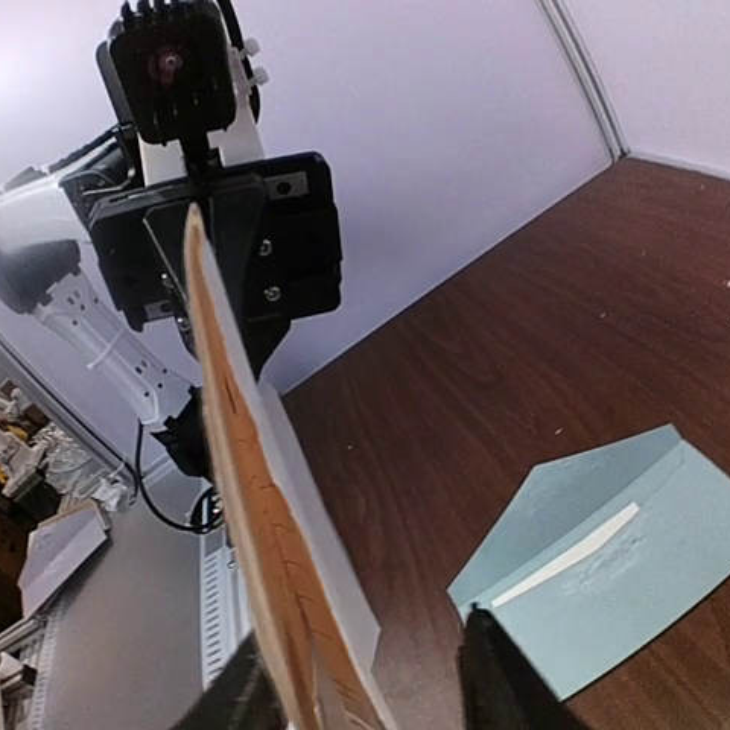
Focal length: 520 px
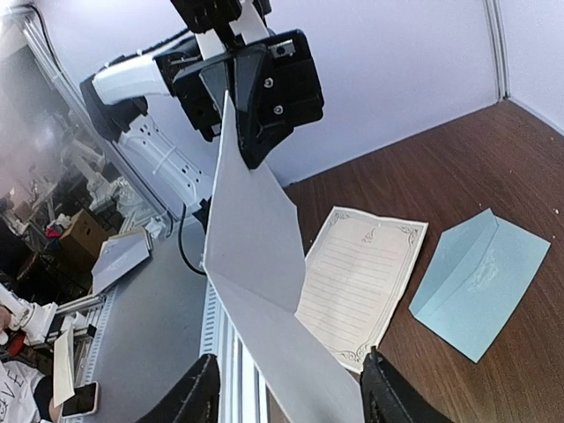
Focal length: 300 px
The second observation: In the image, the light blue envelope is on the right.
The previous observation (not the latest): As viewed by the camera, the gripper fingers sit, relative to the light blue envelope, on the left.
